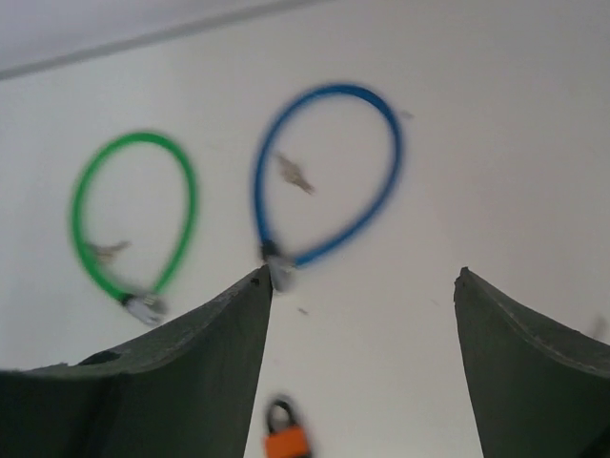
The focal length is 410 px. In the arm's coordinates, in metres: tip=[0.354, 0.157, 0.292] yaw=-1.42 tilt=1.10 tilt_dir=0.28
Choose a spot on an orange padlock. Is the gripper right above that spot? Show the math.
Orange padlock: at (287, 439)
Where the gripper would land: (432, 298)
Error right in the image ≈ -0.147 m
Error up in the image ≈ -0.140 m
Image right, in the arm's axes = (cos(yaw), sin(yaw)) = (cos(-1.42), sin(-1.42)) = (0.150, -0.989)
Image up, in the arm's axes = (-sin(yaw), cos(yaw)) = (0.989, 0.150)
Move = error right · image right + error up · image up = -0.147 · (0.150, -0.989) + (-0.140) · (0.989, 0.150) = (-0.161, 0.124) m
Target = tip + move = (0.354, 0.157) + (-0.161, 0.124) = (0.193, 0.281) m
Distance to move = √((-0.161)² + 0.124²) = 0.203 m
Lined up (within 0.02 m)? 0.203 ≥ 0.02, so no
